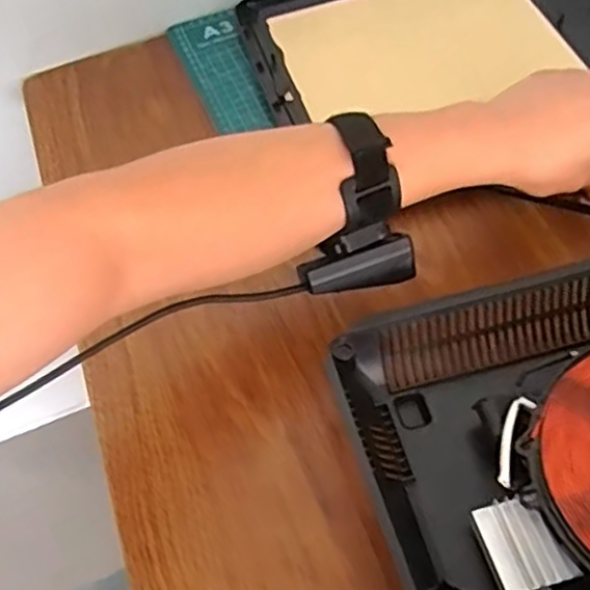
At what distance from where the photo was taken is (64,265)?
11.79 inches

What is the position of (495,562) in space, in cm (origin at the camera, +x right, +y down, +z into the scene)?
(10.1, 13.5, 34.4)

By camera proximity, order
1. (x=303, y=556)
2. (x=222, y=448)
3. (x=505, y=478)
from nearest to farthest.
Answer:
(x=505, y=478), (x=303, y=556), (x=222, y=448)

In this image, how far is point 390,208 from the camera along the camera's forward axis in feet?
1.302

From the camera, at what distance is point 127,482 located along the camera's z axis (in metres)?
0.416

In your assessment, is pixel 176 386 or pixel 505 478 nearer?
pixel 505 478

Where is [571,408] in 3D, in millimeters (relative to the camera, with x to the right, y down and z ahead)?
(147, 61, 371)

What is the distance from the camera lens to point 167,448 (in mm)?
425

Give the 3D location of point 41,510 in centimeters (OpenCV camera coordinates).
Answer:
(-45.7, 38.9, 120.7)

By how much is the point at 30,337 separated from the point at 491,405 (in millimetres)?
246

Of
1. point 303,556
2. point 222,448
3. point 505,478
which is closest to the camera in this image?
point 505,478

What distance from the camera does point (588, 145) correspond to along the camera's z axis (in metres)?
0.432

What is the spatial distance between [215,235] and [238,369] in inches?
4.78

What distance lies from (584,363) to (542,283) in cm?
5.8

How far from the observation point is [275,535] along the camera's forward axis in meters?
0.388

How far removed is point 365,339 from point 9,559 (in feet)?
3.387

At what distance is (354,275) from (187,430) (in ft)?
0.468

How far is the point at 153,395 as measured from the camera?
447mm

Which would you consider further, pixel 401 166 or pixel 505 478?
pixel 401 166

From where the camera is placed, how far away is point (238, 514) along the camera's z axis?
396 millimetres

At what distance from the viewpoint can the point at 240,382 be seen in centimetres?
44.8

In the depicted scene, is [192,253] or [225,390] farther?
[225,390]

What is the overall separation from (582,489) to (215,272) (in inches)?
8.64
